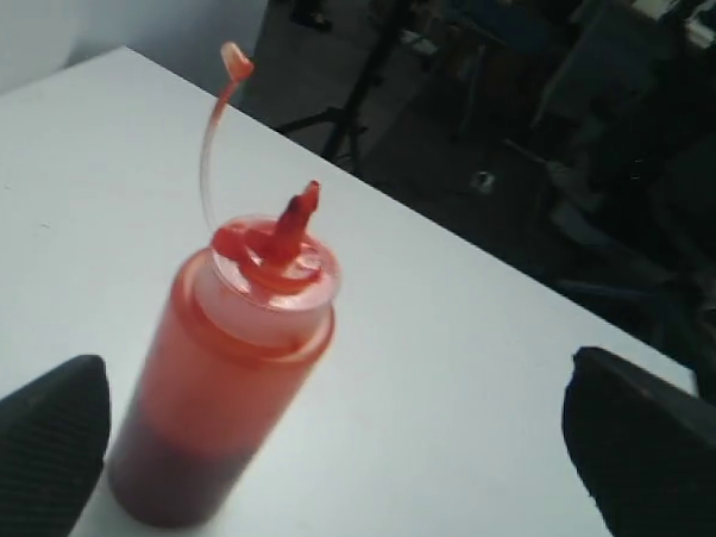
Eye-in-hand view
Query: how far is the bottle located at column 244, row 332 away from the gripper tips
1. 9.7 cm
2. 17.7 cm
3. 58.3 cm
4. 32.1 cm
Result: 1. 9.7 cm
